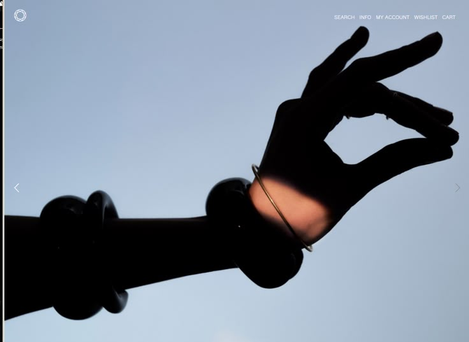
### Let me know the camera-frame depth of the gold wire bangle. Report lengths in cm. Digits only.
34.7

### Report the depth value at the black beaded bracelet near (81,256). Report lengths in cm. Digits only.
33.9

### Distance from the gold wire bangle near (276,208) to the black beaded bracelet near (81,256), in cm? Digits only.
12.9

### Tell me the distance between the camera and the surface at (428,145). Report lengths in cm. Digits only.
34.6

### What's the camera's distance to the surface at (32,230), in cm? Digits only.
34.9

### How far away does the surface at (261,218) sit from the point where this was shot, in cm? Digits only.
35.1

